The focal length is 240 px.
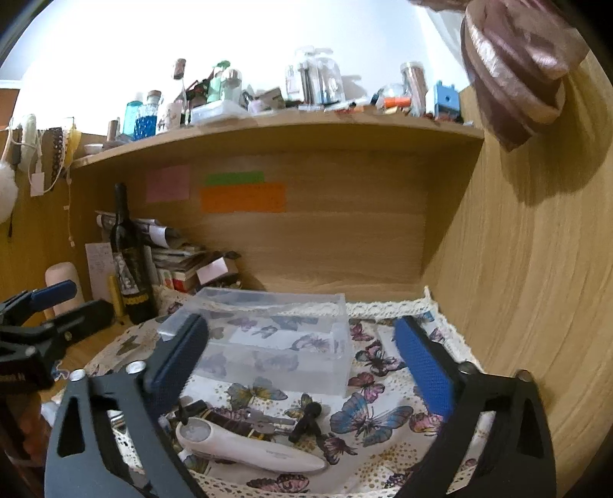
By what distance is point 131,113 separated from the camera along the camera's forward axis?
0.359 metres

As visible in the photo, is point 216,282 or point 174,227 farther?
point 174,227

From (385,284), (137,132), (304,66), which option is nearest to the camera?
(137,132)

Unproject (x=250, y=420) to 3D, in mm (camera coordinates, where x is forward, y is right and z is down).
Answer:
(219, -57, 191)

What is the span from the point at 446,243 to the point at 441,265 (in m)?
0.046

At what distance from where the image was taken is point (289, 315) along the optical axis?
0.463 meters

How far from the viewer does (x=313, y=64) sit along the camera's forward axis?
37.0cm

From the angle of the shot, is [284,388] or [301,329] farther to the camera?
[301,329]

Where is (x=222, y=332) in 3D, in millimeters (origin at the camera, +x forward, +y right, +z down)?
(397, -140, 141)

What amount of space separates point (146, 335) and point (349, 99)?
64.2cm

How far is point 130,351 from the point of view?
0.302 m

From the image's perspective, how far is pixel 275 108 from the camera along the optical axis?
0.846ft

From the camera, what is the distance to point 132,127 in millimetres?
368

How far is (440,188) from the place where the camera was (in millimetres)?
392

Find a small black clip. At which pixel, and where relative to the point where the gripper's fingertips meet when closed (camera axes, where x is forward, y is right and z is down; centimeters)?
[307, 418], offset (8.7, 0.6, 14.4)

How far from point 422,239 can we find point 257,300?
0.380 m

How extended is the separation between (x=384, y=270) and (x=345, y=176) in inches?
8.87

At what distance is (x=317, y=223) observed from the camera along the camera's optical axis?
0.505 meters
